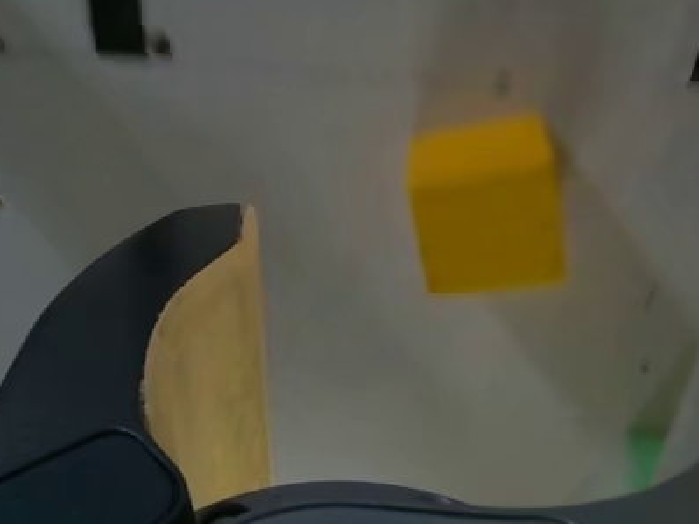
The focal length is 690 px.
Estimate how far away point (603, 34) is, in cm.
20.1
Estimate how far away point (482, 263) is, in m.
0.206
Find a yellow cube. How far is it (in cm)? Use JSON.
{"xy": [486, 197], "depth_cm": 19.6}
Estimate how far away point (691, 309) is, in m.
0.239
